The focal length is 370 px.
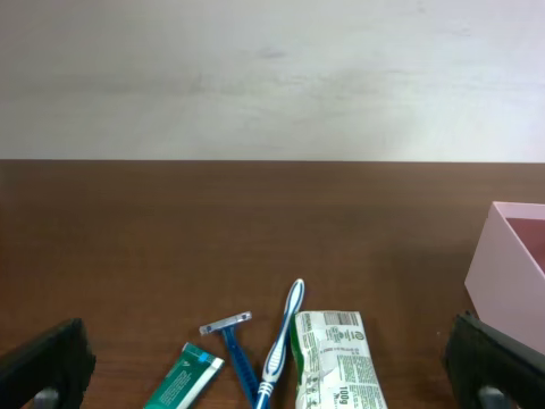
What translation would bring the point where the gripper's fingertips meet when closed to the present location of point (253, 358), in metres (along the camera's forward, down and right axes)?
(0.195, 0.088, -0.014)

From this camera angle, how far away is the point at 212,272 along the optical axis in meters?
0.38

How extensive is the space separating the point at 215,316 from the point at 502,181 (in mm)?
480

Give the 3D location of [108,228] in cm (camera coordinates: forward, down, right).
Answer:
(45.6, 3.0, -20.4)

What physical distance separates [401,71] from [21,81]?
60.1 cm

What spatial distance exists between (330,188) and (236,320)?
0.939 ft

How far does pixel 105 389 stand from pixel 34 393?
23.1cm

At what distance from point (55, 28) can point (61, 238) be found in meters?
0.33

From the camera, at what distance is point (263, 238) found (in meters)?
0.43

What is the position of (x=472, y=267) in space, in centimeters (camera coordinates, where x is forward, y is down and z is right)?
(33.7, 5.8, 18.4)

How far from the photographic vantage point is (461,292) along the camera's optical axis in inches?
13.83

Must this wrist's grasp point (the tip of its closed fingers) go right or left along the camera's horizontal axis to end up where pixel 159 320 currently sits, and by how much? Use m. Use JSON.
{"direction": "left", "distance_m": 0.099}

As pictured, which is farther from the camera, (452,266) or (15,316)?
(452,266)

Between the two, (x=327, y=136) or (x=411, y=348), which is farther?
(x=327, y=136)

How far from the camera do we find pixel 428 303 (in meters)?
0.34

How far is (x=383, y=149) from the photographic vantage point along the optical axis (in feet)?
2.02

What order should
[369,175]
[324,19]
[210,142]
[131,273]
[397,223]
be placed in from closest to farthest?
1. [131,273]
2. [397,223]
3. [324,19]
4. [369,175]
5. [210,142]

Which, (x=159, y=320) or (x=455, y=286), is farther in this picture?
(x=455, y=286)

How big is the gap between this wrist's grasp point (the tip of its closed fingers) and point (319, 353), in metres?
0.18

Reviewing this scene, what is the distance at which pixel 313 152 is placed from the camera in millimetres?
627

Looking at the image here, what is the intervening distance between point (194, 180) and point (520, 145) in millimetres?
532

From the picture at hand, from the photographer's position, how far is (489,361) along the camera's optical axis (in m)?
0.08

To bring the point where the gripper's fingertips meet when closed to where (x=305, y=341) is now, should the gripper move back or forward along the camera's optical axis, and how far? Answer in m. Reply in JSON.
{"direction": "forward", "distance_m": 0.176}

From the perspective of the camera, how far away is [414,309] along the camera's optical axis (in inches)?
13.12

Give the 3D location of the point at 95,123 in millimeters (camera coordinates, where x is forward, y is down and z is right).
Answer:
(620, -137, -299)

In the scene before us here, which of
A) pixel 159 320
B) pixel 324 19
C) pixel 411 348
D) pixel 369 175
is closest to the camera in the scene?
pixel 411 348

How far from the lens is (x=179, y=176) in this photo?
1.914 feet
